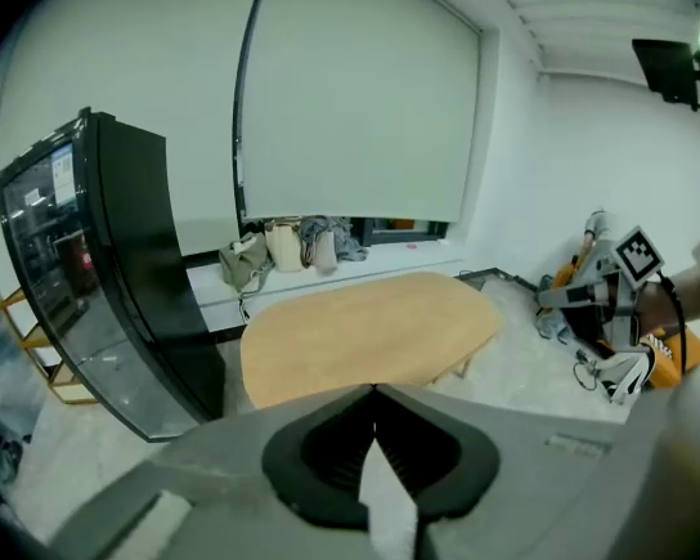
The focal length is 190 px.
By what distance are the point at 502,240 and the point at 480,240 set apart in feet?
1.694

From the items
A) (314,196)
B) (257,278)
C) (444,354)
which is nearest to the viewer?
(444,354)

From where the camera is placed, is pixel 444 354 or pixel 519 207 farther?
pixel 519 207

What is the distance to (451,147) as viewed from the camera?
123.4 centimetres

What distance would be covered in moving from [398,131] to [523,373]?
1.752m

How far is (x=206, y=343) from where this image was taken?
0.736m

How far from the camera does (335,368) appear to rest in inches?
17.90

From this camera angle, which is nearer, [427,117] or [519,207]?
[427,117]

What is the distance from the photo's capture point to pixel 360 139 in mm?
1044

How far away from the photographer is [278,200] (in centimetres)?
109.2

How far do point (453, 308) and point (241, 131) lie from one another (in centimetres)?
135.0

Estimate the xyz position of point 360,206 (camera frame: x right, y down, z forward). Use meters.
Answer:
(0.071, -0.506, 1.285)

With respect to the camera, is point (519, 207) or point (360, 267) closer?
point (360, 267)

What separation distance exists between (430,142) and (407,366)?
4.883 ft

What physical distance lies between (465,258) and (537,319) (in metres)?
0.894

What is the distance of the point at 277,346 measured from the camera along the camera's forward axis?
0.507 meters

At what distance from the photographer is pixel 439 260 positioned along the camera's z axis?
1471mm

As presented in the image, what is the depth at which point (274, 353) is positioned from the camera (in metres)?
0.484

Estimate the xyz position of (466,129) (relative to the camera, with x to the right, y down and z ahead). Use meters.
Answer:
(0.922, -1.242, 1.182)

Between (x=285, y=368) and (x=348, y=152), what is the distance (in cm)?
118.7

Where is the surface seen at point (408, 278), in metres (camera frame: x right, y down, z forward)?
(0.284, -0.007, 0.911)

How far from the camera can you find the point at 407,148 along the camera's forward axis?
45.44 inches

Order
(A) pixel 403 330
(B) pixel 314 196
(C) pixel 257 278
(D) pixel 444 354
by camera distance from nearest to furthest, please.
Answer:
1. (D) pixel 444 354
2. (A) pixel 403 330
3. (C) pixel 257 278
4. (B) pixel 314 196
